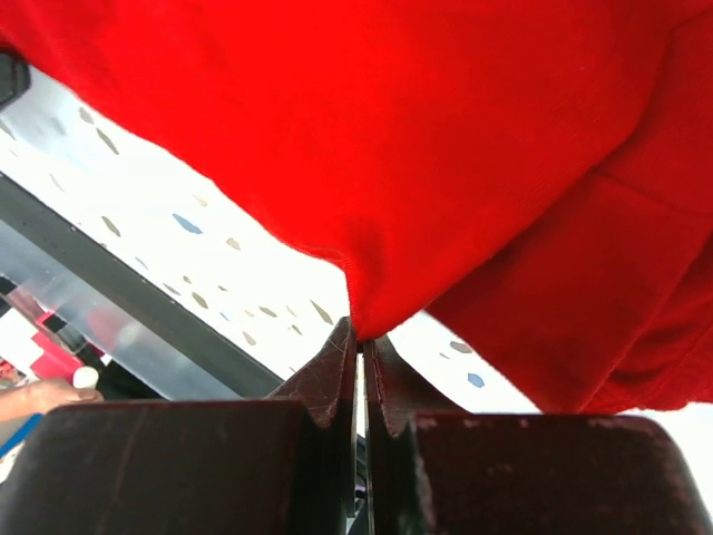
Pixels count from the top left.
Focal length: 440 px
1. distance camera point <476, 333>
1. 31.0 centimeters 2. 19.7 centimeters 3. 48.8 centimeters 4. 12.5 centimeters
4
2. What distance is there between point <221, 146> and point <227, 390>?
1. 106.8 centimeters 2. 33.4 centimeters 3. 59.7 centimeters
2
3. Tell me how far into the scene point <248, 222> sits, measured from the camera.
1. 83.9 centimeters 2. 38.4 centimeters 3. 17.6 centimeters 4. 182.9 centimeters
3
